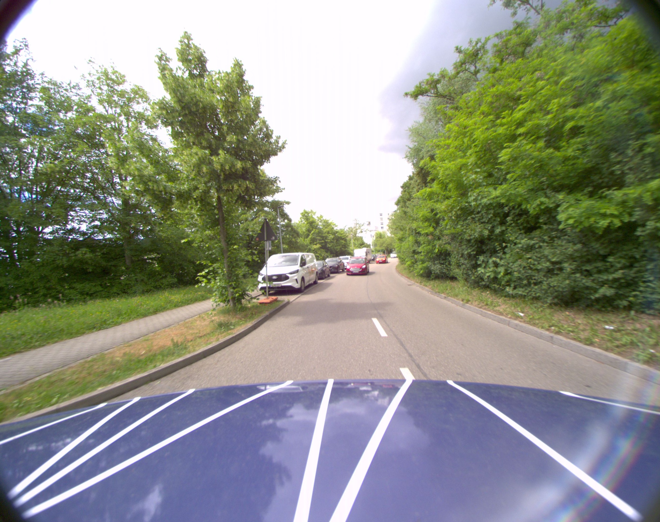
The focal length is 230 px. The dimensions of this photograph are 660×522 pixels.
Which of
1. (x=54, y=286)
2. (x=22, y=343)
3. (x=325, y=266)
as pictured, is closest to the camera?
(x=22, y=343)

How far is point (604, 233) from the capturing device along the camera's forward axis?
341 centimetres

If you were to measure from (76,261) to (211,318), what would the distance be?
30.3ft

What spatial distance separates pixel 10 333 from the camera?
5.31 metres

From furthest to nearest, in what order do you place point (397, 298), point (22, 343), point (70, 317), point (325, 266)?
1. point (325, 266)
2. point (397, 298)
3. point (70, 317)
4. point (22, 343)

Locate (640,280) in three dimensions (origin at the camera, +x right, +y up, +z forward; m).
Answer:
(4.61, -0.25, 3.46)

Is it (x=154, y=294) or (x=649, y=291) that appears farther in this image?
(x=154, y=294)

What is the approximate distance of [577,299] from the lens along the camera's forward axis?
13.6ft

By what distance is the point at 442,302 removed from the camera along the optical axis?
8535 mm

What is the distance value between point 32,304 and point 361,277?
17939 mm

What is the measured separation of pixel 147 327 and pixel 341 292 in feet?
25.5

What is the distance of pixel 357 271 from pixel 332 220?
87.9ft

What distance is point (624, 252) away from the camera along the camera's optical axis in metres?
3.58

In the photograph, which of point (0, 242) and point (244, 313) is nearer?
point (244, 313)

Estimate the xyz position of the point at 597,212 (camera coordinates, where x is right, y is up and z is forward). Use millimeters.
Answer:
(4275, 814, 3714)

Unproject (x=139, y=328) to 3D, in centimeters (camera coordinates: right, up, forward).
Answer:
(-516, -174, 625)

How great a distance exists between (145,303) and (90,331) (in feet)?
10.9

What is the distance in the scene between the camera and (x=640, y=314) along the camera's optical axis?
3505 millimetres

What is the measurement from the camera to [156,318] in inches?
290

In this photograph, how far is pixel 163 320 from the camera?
706 cm

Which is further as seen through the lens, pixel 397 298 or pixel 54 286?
pixel 54 286

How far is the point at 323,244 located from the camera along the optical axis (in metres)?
39.1

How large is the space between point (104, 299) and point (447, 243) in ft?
52.3
